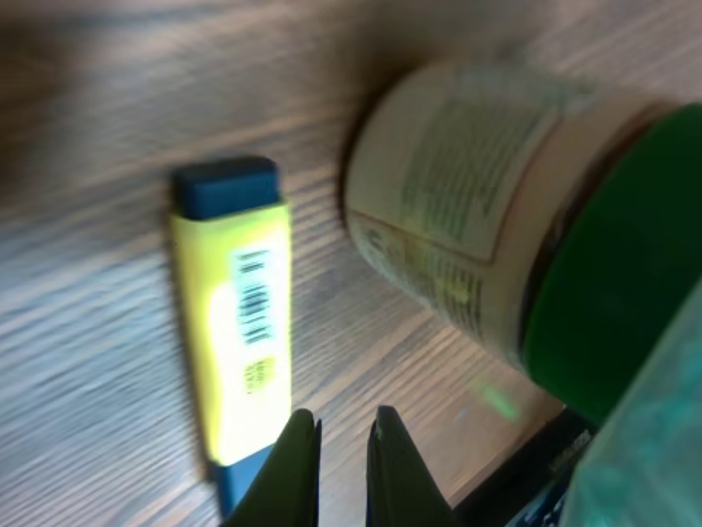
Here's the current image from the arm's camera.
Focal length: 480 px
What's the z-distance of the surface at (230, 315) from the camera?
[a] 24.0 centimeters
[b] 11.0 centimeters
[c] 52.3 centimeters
[b] 11.0 centimeters

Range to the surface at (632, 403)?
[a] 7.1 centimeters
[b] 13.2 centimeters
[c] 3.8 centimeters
[a] 7.1 centimeters

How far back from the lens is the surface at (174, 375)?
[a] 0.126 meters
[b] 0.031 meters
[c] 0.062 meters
[a] 0.126 meters

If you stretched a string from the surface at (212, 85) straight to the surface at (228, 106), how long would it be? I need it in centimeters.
0.6 centimeters

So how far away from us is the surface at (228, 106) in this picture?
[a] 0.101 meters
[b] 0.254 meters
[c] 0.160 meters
[a] 0.101 meters

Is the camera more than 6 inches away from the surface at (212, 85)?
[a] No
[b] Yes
[a] No

